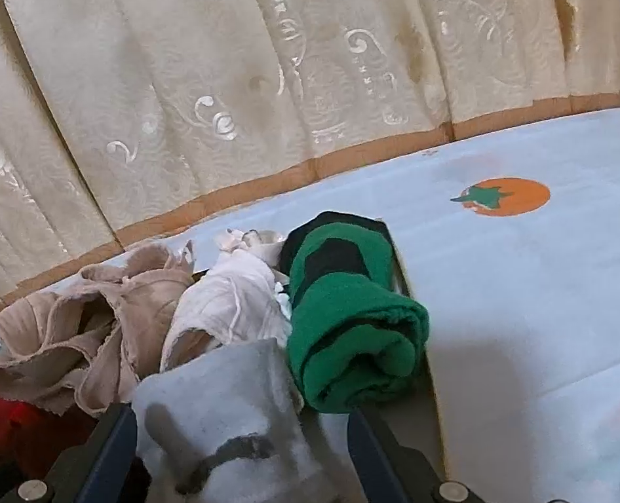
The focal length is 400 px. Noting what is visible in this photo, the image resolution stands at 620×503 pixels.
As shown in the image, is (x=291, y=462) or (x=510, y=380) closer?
(x=291, y=462)

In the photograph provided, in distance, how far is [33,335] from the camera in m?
0.142

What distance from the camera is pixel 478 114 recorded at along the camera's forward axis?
0.478 meters

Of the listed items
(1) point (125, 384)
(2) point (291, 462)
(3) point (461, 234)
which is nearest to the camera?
(2) point (291, 462)

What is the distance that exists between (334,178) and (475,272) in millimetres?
307

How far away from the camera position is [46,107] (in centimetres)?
47.9

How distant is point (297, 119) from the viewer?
1.645 feet

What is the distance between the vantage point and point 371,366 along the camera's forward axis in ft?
0.474

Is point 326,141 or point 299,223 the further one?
point 326,141

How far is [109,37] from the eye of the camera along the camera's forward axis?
433 millimetres

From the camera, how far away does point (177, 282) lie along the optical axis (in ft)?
0.686

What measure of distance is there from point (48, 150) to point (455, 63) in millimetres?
568

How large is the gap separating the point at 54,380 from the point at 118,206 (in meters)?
0.464

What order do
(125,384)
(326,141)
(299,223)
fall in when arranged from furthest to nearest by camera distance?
(326,141) > (299,223) > (125,384)

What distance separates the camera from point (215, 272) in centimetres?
21.2

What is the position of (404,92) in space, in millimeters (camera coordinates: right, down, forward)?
(123, -200, 473)

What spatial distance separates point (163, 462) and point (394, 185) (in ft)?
1.181

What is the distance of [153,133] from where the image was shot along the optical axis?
50.1 cm

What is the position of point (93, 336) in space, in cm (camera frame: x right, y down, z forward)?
(-8.8, 3.4, 14.6)

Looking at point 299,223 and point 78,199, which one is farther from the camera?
point 78,199

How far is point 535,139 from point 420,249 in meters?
0.259

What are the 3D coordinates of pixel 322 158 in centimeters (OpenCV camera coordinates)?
(1.9, -12.1, 51.9)

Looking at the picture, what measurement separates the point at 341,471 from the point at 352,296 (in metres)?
0.070
